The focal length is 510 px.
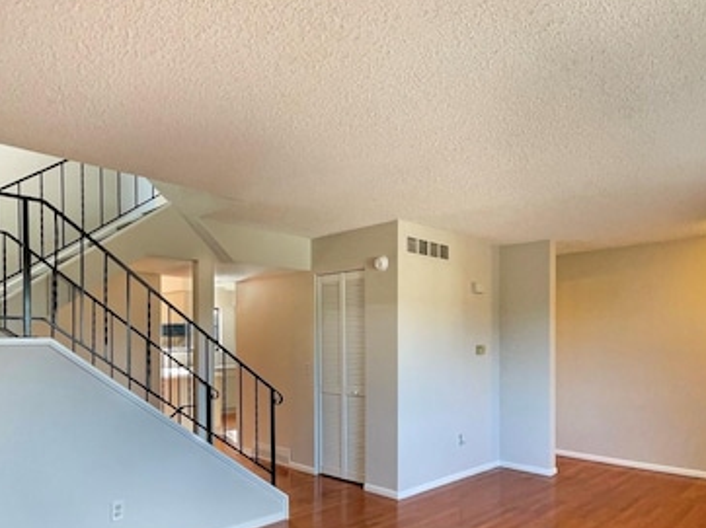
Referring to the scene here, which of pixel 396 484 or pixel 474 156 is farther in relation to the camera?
pixel 396 484

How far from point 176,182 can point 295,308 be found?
2412 millimetres

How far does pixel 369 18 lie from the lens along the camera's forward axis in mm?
1835

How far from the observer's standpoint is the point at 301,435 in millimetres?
5645

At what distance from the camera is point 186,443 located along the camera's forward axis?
359 cm

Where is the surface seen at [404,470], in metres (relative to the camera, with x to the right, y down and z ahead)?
(0.48, 1.91, 4.47)

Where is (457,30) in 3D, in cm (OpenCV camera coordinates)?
(38, -79, 186)

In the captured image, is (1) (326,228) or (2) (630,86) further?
(1) (326,228)

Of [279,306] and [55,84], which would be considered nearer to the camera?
[55,84]

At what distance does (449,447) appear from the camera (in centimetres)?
492

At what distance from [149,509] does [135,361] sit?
10.2 feet

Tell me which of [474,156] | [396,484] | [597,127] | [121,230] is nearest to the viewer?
[597,127]

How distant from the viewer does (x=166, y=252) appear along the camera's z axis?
212 inches

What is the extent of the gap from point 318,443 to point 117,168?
11.0 ft

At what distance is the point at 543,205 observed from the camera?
400cm

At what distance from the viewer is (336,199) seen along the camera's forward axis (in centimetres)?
404

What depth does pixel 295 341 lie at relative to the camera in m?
5.78

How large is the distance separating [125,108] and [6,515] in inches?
89.1

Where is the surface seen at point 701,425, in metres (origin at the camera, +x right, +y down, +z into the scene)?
(3.58, 1.65, 4.68)

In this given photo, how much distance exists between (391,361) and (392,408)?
0.43m

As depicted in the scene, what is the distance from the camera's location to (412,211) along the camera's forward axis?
4.37 m

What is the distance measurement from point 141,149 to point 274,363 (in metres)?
3.47

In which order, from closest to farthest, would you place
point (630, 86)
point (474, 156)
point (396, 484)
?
point (630, 86), point (474, 156), point (396, 484)
